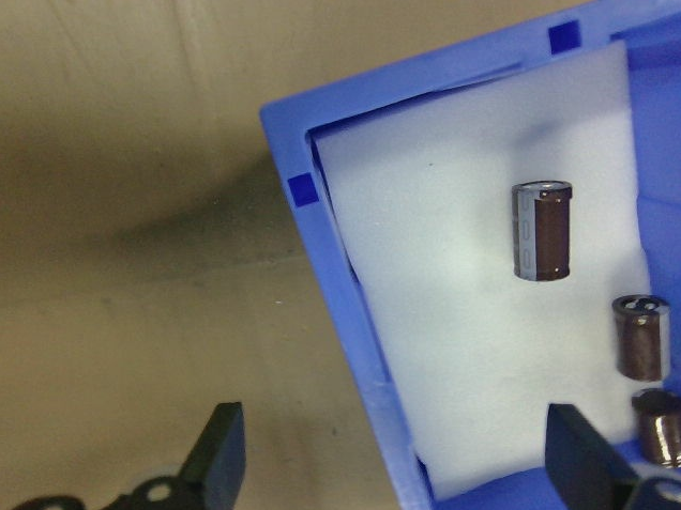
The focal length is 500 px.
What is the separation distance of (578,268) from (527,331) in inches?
1.93

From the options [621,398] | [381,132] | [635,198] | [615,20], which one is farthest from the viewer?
[621,398]

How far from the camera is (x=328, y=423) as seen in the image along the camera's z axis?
0.34 m

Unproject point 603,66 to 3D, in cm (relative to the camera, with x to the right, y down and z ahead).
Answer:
(13.9, -9.9, 26.0)

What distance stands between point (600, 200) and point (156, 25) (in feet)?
0.87

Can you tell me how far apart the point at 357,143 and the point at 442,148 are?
0.05m

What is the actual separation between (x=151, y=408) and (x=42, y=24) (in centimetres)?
23.6

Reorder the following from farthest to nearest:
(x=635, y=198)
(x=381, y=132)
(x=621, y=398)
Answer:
(x=621, y=398)
(x=635, y=198)
(x=381, y=132)

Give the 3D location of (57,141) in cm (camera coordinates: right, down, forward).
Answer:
(-15.9, -6.4, 28.0)

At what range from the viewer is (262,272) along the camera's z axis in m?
0.31

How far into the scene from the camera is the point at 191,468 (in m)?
0.11

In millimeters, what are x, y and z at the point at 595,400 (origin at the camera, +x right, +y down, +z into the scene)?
(170, 97, 327)

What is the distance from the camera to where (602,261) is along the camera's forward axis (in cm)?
29.7

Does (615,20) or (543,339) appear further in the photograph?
(543,339)

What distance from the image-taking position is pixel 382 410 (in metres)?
0.20

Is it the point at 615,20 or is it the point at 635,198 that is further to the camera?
the point at 635,198

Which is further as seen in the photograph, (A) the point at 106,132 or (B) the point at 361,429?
(B) the point at 361,429

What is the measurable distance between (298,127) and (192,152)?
0.15m

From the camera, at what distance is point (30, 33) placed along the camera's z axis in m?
0.26

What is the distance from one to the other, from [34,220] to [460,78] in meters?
0.26

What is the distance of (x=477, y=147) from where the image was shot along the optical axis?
266 mm

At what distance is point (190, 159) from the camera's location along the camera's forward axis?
288 mm

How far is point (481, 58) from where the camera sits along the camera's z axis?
0.513 feet
